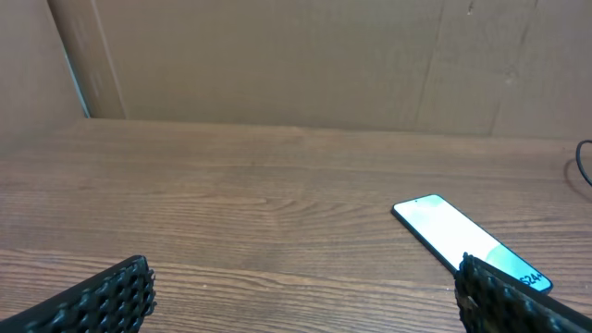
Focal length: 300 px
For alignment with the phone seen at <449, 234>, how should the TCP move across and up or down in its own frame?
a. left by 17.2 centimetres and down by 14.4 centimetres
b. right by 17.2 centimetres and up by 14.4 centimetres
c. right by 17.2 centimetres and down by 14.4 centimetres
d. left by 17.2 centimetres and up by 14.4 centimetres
c
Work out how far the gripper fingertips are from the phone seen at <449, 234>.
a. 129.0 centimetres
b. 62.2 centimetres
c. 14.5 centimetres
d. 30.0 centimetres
d
